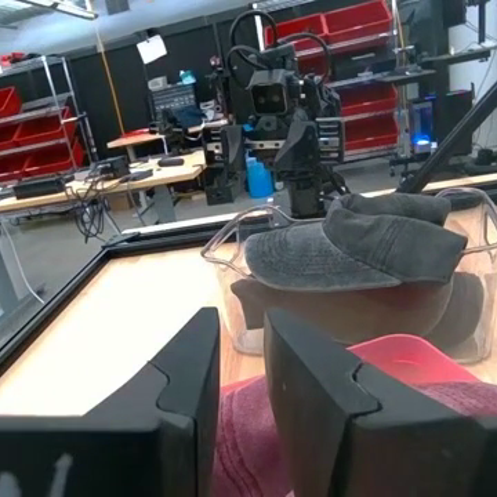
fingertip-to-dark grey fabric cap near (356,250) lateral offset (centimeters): 12 to the right
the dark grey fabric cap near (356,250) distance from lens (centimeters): 37
